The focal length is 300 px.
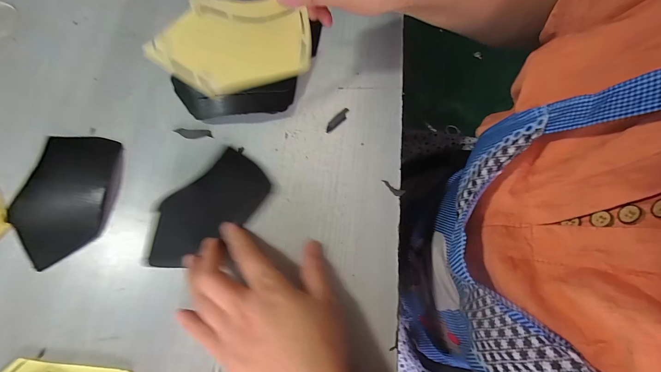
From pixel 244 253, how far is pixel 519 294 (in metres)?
0.204

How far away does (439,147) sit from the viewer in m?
0.493

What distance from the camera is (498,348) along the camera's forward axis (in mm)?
204

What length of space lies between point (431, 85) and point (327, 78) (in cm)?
97.9

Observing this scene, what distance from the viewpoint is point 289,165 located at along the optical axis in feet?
1.044

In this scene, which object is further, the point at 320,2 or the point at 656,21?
the point at 320,2

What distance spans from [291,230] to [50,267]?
0.226 m

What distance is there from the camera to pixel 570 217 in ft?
0.637

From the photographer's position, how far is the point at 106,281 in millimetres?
278

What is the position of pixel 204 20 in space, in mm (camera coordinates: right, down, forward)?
(-100, -131, 237)

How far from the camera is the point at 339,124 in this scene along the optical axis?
33.1cm

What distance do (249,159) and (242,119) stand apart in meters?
0.048

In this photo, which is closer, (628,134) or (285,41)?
(628,134)

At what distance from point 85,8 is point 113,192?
262mm

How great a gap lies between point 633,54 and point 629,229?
12.1 centimetres

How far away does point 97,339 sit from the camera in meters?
0.262

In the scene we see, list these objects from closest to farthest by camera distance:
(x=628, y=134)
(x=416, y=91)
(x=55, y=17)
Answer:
(x=628, y=134) → (x=55, y=17) → (x=416, y=91)

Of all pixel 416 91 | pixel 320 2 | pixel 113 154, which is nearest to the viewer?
pixel 320 2

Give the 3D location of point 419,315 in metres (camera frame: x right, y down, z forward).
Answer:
(0.108, 0.157, 0.363)

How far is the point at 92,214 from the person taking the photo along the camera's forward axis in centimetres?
29.8

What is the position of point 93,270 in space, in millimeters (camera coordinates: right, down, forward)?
(-223, 79, 282)

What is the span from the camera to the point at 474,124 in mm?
1293
